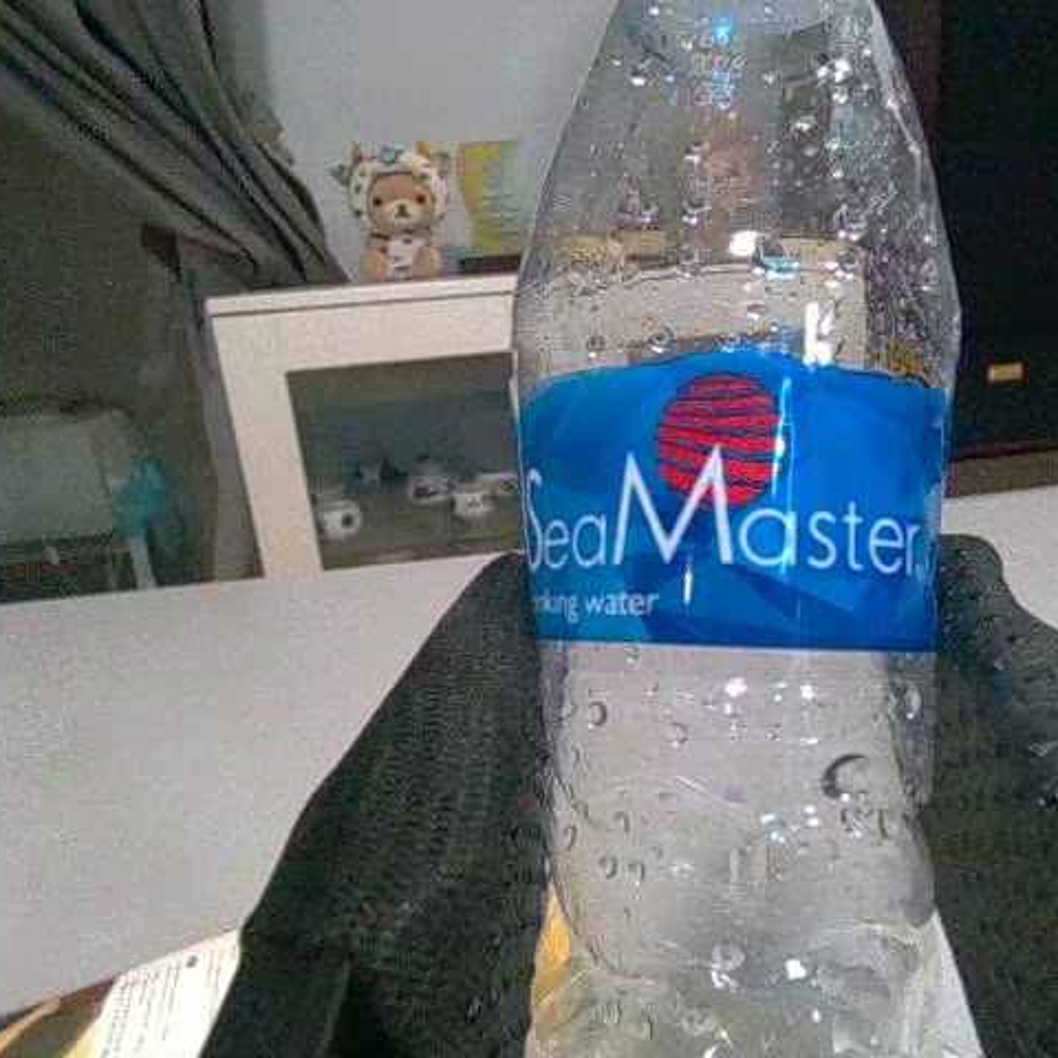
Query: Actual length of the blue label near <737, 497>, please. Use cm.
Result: About 4.1cm
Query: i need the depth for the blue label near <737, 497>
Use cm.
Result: About 7.7cm
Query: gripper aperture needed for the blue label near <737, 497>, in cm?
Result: About 2.6cm
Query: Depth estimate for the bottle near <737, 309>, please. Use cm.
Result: About 8.2cm
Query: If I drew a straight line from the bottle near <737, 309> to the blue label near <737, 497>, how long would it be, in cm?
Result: About 1.8cm
